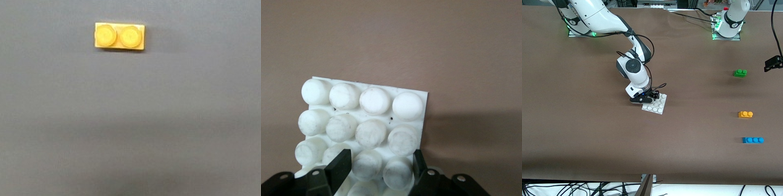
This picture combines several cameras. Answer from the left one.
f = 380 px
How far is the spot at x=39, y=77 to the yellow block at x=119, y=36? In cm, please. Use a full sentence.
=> Going straight from the spot at x=39, y=77 to the yellow block at x=119, y=36 covers 13.5 cm.
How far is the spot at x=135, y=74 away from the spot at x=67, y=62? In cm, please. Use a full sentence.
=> The segment joining the spot at x=135, y=74 and the spot at x=67, y=62 has a length of 9.5 cm.
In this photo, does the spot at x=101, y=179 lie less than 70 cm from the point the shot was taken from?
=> yes
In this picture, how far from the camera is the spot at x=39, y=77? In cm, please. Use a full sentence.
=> The spot at x=39, y=77 appears at a camera distance of 54.8 cm.
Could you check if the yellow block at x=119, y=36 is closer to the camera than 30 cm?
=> no
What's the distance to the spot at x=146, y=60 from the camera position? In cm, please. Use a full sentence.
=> Measured from the camera, the spot at x=146, y=60 is 53.3 cm away.
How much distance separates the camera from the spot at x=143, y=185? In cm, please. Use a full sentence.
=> Looking through the camera, the spot at x=143, y=185 is about 56.1 cm away.
